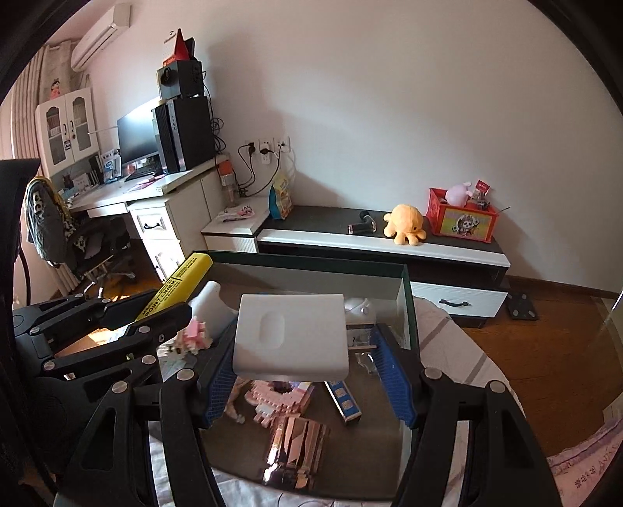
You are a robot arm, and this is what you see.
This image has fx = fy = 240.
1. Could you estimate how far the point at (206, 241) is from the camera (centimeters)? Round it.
The depth is 109 centimeters.
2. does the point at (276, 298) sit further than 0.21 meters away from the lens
No
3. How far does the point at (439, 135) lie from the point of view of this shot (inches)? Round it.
34 inches.
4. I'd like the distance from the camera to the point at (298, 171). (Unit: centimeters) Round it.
117 centimeters from the camera.
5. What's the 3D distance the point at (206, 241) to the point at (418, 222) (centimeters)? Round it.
Just about 96 centimeters.
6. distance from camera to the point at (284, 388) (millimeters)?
179 millimeters, roughly.
